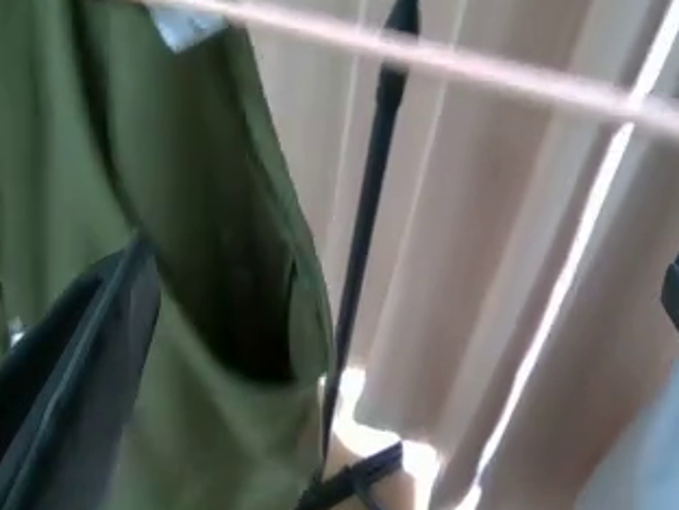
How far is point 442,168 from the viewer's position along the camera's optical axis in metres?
0.890

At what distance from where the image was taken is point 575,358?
831 millimetres

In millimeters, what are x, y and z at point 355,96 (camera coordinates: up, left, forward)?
(207, -23, 957)

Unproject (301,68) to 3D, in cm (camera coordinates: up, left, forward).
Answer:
(25.4, 5.1, 100.3)

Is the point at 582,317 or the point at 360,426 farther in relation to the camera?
the point at 360,426

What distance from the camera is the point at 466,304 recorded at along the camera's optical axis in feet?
3.334

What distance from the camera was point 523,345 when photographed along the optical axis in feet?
2.921

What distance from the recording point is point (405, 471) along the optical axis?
1212mm

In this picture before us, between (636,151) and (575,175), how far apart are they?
83mm

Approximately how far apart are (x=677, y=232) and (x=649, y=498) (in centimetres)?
25.8

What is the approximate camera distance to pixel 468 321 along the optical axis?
102.3cm

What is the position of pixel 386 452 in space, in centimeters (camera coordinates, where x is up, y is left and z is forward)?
(-34.8, -8.3, 122.9)

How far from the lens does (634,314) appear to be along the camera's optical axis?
760mm

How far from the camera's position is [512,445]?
0.969m

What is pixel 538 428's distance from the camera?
0.925 metres

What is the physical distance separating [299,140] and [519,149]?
36.9cm

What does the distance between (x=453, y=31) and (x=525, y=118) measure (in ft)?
0.409

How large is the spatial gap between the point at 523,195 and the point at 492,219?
2.59 inches

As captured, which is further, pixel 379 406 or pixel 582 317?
pixel 379 406

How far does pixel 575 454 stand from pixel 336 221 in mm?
485
